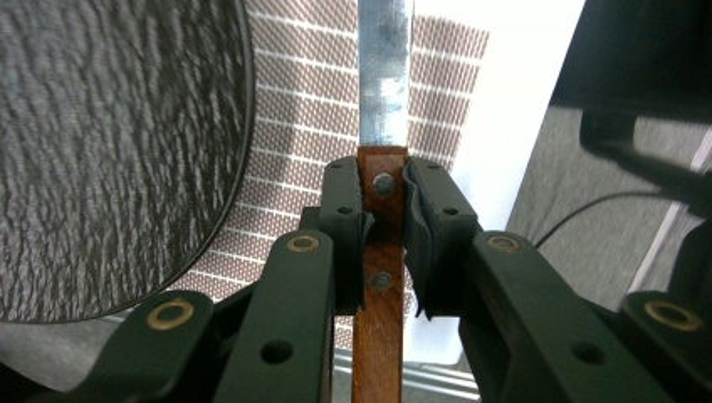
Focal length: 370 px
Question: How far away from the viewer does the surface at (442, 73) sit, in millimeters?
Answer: The depth is 142 mm.

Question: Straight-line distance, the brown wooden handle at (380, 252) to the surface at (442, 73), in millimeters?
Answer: 80 mm or so.

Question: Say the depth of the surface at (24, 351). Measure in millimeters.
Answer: The depth is 177 mm.

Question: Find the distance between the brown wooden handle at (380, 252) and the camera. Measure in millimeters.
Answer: About 102 mm.

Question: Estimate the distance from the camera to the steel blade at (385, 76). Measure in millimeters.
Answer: 93 mm or so.

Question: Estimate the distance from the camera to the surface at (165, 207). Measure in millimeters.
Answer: I'd say 147 mm.

